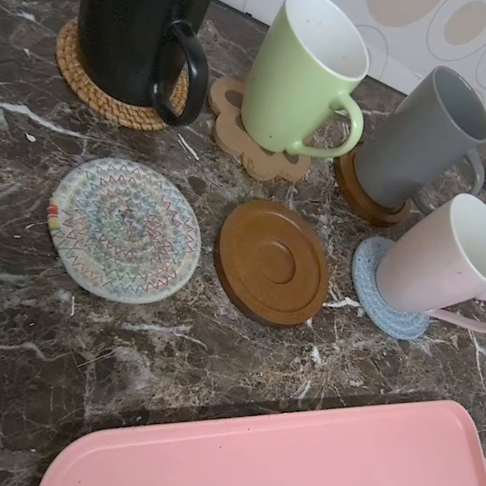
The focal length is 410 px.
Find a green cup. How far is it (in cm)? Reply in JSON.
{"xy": [310, 64], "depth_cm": 30.6}
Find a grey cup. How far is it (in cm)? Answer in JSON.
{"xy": [436, 130], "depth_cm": 37.2}
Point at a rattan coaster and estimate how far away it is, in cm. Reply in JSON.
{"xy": [136, 117], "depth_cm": 33.1}
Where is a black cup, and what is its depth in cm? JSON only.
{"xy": [133, 36], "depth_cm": 28.2}
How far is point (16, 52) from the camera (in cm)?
30.1
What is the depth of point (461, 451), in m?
0.401
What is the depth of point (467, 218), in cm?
37.2
